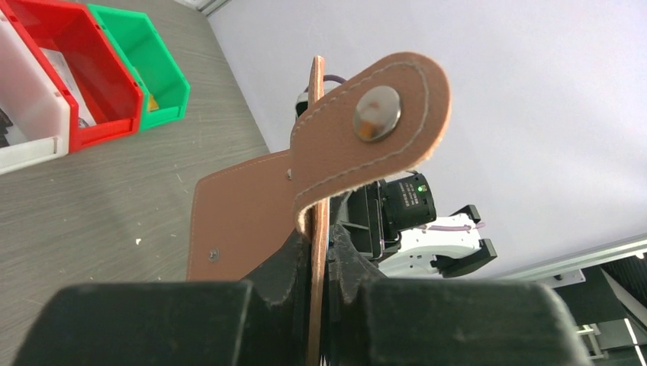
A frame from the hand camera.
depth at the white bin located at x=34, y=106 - 37.4 cm
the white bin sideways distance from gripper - 32.8 cm to the left
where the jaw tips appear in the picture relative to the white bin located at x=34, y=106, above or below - below
